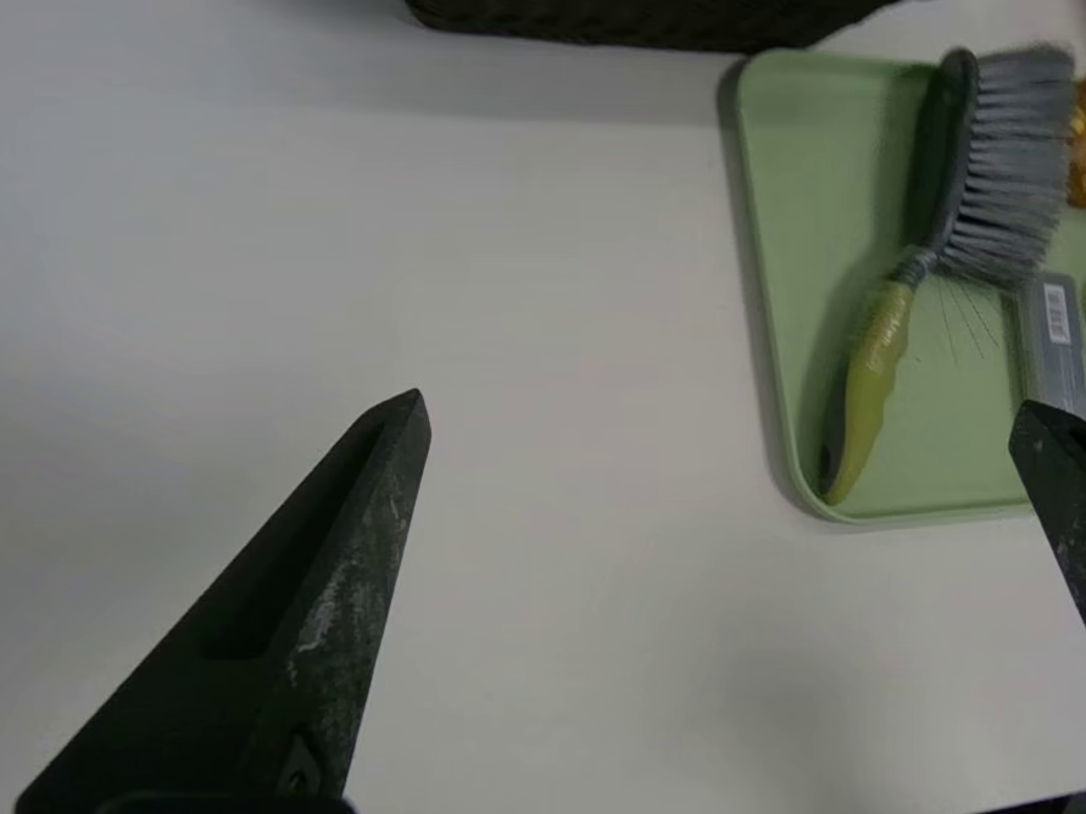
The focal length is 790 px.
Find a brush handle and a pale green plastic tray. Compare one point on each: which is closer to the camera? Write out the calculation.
Brush handle: pixel (856, 416), depth ≈ 37.6 cm
Pale green plastic tray: pixel (829, 105), depth ≈ 45.2 cm
Depths: 37.6 < 45.2
Closer to the camera: brush handle
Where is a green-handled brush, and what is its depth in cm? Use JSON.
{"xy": [991, 150], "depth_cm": 41.4}
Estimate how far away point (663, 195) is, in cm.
41.3
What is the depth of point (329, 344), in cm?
35.4
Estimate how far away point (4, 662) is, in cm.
29.7
